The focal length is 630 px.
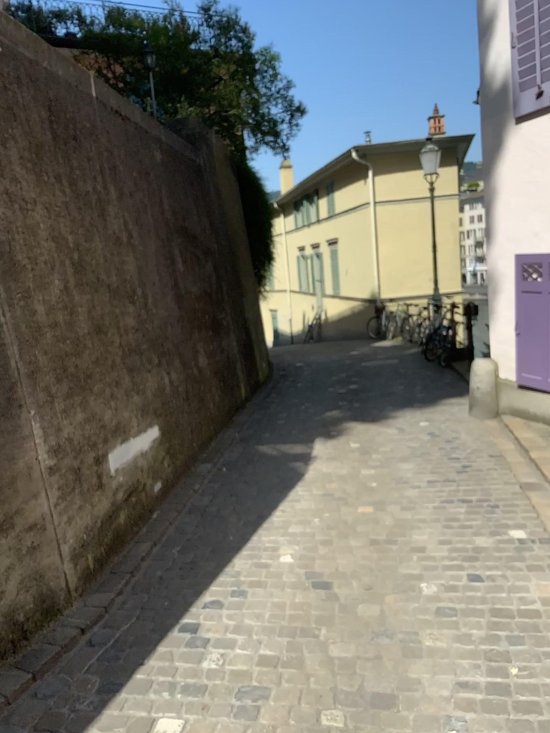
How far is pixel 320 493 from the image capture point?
4.26 meters

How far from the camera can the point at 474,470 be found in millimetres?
4502

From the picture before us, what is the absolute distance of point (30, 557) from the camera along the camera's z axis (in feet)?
8.56

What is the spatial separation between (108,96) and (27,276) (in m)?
2.40

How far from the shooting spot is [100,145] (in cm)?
428

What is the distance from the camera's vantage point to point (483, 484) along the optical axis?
418 centimetres

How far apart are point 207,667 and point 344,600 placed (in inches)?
27.8

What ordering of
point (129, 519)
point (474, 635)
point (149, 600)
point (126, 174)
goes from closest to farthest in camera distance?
point (474, 635) < point (149, 600) < point (129, 519) < point (126, 174)

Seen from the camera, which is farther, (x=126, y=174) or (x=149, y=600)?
(x=126, y=174)

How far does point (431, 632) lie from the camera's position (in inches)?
97.8

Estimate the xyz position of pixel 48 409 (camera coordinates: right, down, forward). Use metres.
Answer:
(-1.05, 0.20, 2.89)

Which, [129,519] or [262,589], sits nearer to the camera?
[262,589]

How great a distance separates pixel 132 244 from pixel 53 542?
8.12ft

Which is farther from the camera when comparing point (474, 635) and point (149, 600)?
point (149, 600)

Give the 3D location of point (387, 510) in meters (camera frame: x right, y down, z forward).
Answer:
(0.69, 0.89, 3.85)

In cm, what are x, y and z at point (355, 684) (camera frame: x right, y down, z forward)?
(28, 112, 220)

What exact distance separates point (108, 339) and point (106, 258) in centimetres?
55

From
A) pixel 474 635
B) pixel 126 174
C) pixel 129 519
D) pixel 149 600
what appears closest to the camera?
pixel 474 635

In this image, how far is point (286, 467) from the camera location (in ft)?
16.2

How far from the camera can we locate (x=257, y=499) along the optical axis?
4.25 m

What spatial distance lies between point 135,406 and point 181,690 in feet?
7.10

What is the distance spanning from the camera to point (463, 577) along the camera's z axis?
9.56 feet

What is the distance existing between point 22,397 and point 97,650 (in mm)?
1081
